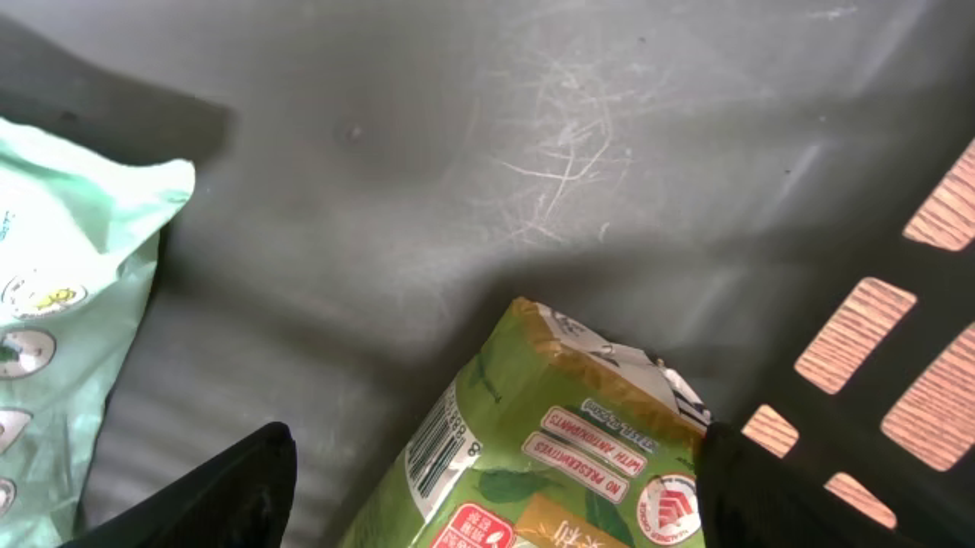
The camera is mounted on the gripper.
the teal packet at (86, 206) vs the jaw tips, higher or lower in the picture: higher
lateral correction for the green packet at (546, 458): right
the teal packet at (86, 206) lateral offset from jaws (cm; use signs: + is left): 8
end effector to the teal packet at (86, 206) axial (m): 0.02
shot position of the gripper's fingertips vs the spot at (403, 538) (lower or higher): higher
